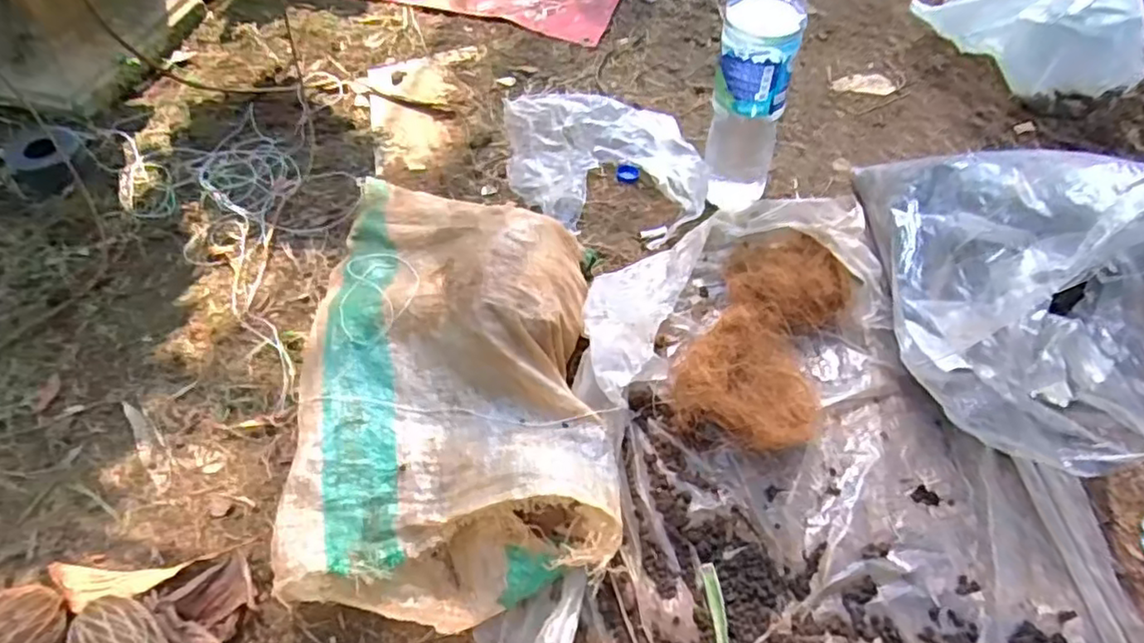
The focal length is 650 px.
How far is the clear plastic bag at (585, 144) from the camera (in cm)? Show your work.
Endpoints: (505, 134), (708, 186)
Real size ≈ 26.6 cm
Apparent size = √((708 − 505)² + (186 − 134)²) = 210 px
Depth = focal length × real size / apparent size = 650 × 26.6 / 210 = 82.3 cm
